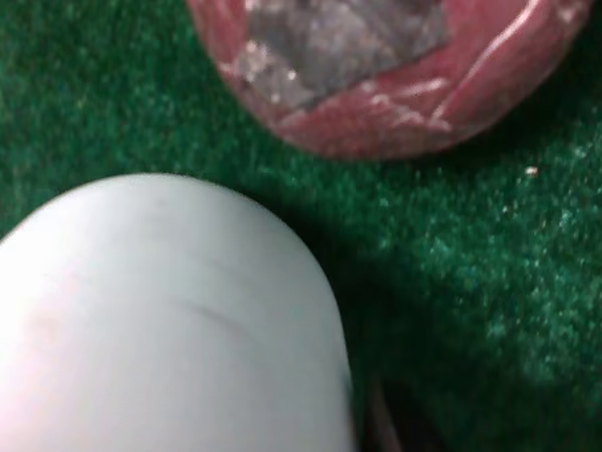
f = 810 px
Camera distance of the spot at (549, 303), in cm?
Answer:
16.4 cm
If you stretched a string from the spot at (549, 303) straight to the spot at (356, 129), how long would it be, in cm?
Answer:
7.5 cm
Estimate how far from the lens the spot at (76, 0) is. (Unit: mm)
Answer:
154 mm
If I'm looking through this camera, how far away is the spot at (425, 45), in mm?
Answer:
99 mm
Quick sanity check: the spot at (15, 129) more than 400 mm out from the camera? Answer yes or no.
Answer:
no
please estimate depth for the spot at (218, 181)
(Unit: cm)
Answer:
16.3 cm
